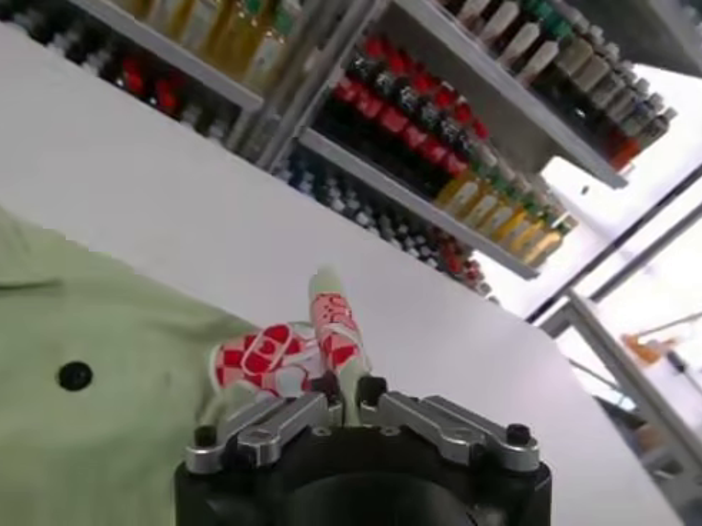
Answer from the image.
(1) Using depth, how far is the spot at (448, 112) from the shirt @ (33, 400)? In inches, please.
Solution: From the spot at (448, 112) to the shirt @ (33, 400) it is 45.3 inches.
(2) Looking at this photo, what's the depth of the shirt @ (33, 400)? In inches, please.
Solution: The shirt @ (33, 400) has a depth from the camera of 8.1 inches.
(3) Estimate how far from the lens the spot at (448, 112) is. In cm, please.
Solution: The depth of the spot at (448, 112) is 119.7 centimetres.
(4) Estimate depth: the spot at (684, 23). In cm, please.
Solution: Looking through the camera, the spot at (684, 23) is about 117.5 centimetres away.
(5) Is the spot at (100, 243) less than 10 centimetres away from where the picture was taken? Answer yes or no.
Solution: No
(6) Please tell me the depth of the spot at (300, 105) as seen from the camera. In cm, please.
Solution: The z-distance from the camera to the spot at (300, 105) is 95.4 centimetres.
